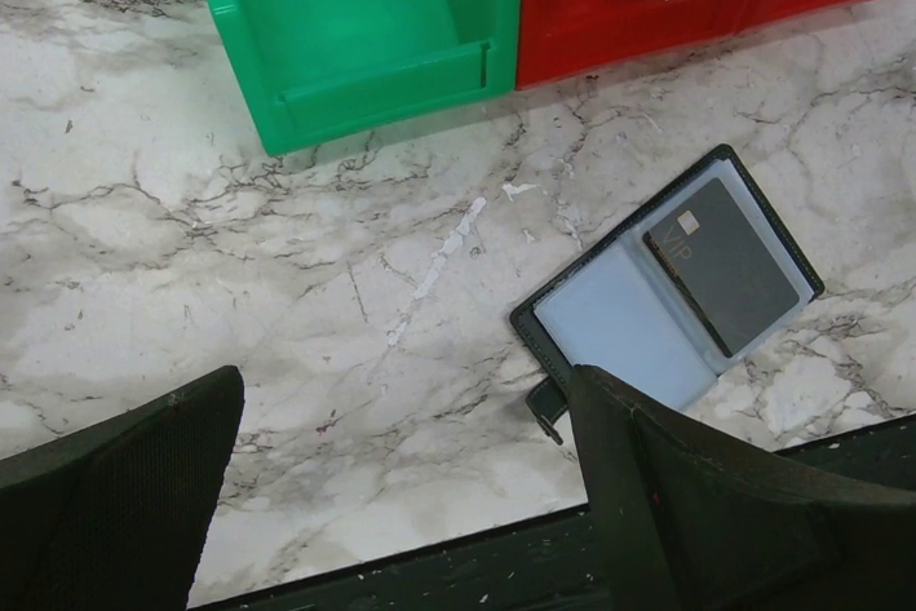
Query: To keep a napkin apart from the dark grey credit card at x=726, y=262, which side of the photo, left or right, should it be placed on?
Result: left
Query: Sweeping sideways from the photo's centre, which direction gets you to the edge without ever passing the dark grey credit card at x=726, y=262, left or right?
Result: left
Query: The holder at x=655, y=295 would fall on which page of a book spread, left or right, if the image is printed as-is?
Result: right
